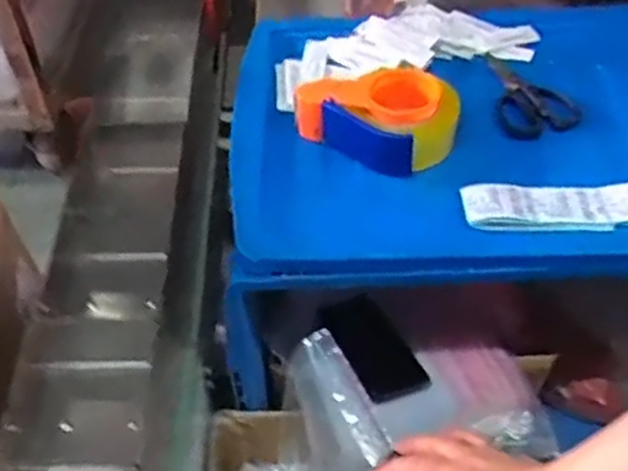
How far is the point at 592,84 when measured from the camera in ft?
3.08

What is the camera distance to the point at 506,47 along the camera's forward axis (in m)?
0.97

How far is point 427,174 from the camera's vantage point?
0.82m

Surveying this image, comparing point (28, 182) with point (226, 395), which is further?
point (28, 182)

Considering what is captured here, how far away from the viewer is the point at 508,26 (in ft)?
3.23

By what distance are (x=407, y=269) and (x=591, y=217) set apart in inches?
8.13

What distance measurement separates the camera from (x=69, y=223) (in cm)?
89.6

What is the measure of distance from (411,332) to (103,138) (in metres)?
0.51

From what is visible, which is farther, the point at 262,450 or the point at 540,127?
the point at 262,450

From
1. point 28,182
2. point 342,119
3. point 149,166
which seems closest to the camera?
point 342,119

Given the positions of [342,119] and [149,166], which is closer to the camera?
[342,119]

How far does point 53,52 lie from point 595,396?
1207 mm

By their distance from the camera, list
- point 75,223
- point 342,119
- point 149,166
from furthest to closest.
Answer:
point 149,166, point 75,223, point 342,119

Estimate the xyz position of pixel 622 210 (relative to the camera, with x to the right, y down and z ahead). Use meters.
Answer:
(0.313, -0.024, 0.766)

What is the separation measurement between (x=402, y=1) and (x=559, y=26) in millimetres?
223

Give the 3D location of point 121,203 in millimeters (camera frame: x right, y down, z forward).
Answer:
(-258, -42, 958)

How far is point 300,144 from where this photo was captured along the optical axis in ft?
2.79

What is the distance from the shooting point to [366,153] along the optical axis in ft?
2.65

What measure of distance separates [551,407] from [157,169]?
668mm

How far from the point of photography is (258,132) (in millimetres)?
846

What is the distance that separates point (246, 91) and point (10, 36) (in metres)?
0.52

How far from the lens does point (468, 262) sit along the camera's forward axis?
27.81 inches

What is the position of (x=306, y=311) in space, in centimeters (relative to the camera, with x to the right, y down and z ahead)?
(-1.1, 9.3, 88.8)
